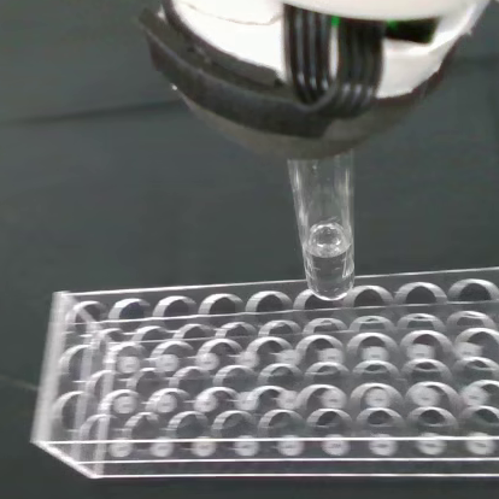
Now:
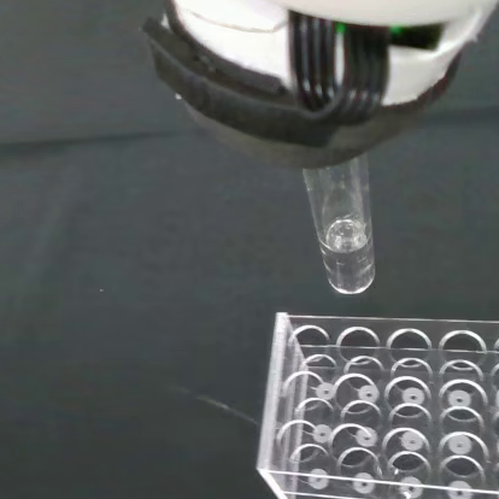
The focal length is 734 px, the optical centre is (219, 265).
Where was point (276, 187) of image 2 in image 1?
[83, 173]
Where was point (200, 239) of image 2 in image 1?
[10, 228]
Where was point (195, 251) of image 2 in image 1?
[5, 241]
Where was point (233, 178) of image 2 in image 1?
[42, 167]
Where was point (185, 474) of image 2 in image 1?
out of view
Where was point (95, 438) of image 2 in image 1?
out of view
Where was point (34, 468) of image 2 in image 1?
out of view
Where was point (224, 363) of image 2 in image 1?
[30, 347]
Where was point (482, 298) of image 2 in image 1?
[265, 264]
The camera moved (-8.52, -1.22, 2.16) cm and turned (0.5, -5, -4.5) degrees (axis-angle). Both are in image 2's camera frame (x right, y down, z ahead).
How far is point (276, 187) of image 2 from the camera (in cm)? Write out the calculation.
In image 1: (83, 173)
Lens distortion: small
With the camera's turn undone = (83, 173) rotated by (-0.5, 5, 4.5) degrees = (156, 173)
Parallax in x = 156 − 276 = -120 px
Pixels from centre = 156 − 219 = -63 px
Depth = (focal length × move right − pixels from centre × move ahead) ÷ parallax = (734 × (-8.52) − (-63) × 2.16) ÷ (-120) = (-6253.68 − (-136.08)) ÷ (-120) = -6117.6 ÷ (-120) = 51.0 cm
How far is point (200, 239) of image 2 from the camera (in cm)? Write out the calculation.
In image 1: (10, 228)
Lens distortion: small
With the camera's turn undone = (10, 228) rotated by (-0.5, 5, 4.5) degrees = (81, 222)
Parallax in x = 81 − 200 = -119 px
Pixels from centre = 81 − 219 = -138 px
Depth = (focal length × move right − pixels from centre × move ahead) ÷ parallax = (734 × (-8.52) − (-138) × 2.16) ÷ (-119) = (-6253.68 − (-298.08)) ÷ (-119) = -5955.6 ÷ (-119) = 50.0 cm
